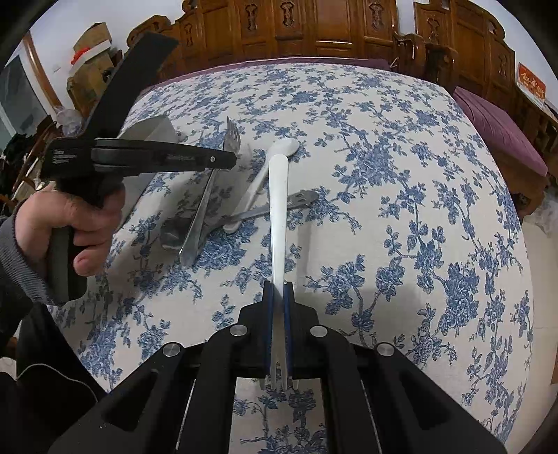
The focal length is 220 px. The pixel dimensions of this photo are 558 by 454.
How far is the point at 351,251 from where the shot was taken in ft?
0.581

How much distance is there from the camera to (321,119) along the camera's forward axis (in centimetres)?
28.7

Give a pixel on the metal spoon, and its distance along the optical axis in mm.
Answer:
(243, 217), 208 mm

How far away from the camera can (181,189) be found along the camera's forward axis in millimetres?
253

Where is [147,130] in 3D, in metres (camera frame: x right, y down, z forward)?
(-0.250, -0.202, 0.321)

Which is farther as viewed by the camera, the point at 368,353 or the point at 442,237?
the point at 442,237

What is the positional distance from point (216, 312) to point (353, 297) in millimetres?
113

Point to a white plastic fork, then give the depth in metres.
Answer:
(279,210), 0.142 metres

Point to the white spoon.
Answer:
[264,171]

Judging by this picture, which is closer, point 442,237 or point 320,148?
point 442,237

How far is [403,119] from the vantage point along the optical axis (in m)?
0.272

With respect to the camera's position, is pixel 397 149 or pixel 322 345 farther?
pixel 397 149

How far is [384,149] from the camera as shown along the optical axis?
0.780ft

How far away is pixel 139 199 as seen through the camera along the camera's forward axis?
0.262 meters

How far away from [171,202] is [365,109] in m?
0.332

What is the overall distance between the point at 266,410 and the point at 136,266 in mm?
197

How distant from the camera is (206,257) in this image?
0.641ft

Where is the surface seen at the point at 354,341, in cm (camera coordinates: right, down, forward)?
(5.7, 7.9, 14.0)

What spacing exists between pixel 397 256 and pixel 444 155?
193mm

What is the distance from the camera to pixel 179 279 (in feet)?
0.618

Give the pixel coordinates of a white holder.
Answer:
(153, 136)
